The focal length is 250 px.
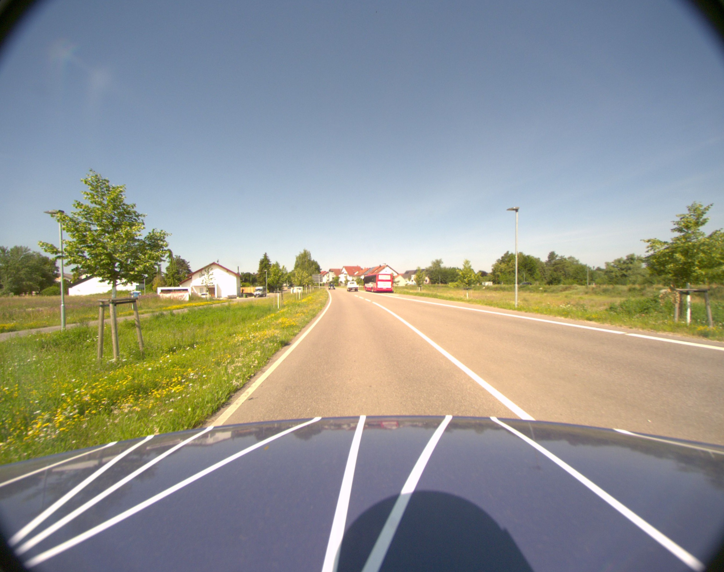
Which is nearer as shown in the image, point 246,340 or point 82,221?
point 82,221

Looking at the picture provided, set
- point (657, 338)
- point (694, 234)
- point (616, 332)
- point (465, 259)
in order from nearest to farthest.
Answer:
point (657, 338) < point (616, 332) < point (694, 234) < point (465, 259)

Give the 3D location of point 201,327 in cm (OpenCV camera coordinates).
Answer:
(-906, 214, 1425)

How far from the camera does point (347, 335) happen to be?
856cm

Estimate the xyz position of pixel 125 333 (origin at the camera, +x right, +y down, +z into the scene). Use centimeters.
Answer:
(-1090, 203, 1165)

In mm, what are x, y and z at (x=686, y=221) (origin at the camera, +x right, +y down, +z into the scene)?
(9910, -2077, 7796)

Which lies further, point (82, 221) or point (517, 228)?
point (517, 228)

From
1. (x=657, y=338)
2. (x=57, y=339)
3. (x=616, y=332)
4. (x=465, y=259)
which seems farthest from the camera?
(x=465, y=259)

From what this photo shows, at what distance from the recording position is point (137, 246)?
6.12m

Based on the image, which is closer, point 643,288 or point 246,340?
point 246,340

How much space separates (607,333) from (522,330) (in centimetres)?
211

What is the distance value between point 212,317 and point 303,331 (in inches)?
419

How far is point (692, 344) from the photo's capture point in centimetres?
598

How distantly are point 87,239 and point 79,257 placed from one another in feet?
1.42

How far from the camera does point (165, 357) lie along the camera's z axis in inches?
283

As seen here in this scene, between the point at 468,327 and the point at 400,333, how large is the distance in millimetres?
2534

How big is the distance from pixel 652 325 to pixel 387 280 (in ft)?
103

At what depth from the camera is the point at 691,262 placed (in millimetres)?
7580

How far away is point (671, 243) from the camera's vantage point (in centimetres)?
781

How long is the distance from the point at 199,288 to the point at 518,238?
63865 millimetres

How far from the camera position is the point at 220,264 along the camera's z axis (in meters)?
58.8

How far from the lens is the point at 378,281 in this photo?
38.1 metres

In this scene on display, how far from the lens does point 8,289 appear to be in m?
60.7
